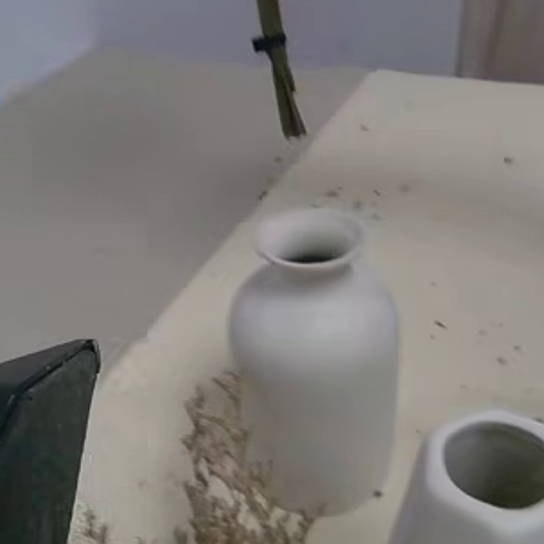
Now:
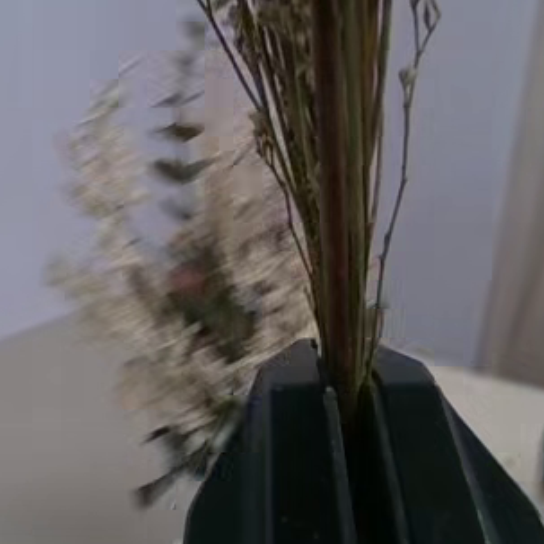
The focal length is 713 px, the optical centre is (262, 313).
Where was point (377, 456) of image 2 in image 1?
on the gripper
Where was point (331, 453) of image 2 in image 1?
on the gripper
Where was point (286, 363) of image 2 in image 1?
on the gripper
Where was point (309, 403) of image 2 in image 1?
on the gripper
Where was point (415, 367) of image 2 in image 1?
on the gripper
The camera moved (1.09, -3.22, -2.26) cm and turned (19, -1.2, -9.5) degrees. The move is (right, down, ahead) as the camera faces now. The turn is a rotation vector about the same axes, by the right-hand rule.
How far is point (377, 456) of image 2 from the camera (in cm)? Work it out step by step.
In image 1: it moves with the camera, so can't triangulate
Estimated depth ≈ 7.1 cm
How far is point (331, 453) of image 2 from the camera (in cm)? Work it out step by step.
In image 1: it moves with the camera, so can't triangulate
Estimated depth ≈ 6.9 cm
